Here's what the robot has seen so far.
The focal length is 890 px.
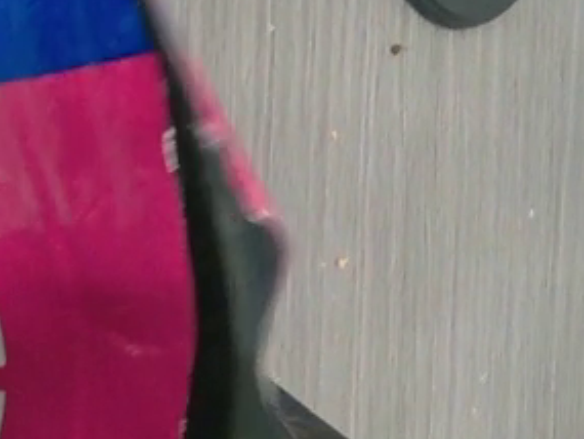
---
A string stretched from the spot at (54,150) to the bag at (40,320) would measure 2.4 cm.
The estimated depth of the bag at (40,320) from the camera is 11.5 cm.
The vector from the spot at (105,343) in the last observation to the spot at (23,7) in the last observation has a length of 4.3 cm.
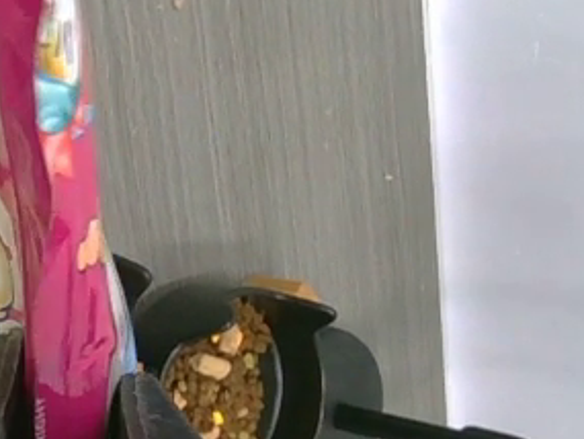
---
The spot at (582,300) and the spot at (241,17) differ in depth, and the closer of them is the spot at (241,17).
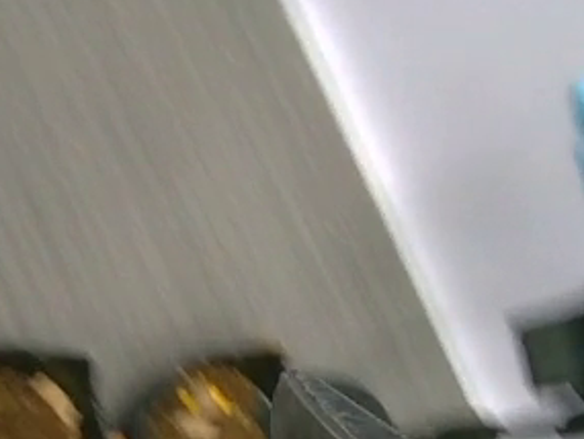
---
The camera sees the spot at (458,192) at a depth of 70.5 cm.
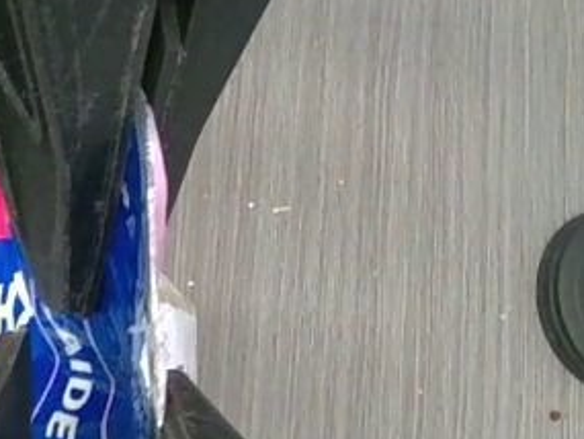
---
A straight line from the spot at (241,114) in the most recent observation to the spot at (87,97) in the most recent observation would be 38.1 cm long.
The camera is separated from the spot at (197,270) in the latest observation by 46.4 cm.
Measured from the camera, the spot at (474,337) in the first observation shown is 58.9 cm away.
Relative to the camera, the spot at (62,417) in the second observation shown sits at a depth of 11.0 cm.
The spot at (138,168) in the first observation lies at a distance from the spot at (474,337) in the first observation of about 50.8 cm.
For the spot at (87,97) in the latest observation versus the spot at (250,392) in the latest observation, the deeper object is the spot at (250,392) in the latest observation.
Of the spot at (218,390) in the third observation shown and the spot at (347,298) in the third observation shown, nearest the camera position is the spot at (218,390) in the third observation shown.
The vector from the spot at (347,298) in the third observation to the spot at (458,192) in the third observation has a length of 11.4 cm.
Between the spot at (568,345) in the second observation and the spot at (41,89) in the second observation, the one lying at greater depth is the spot at (568,345) in the second observation.
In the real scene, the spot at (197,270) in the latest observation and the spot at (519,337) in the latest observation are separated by 19.6 cm, point to point.
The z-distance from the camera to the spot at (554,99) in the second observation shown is 64.2 cm.
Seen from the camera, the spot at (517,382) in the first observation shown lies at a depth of 61.4 cm.
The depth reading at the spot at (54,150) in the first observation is 10.9 cm.
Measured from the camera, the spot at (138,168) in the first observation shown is 10.4 cm away.
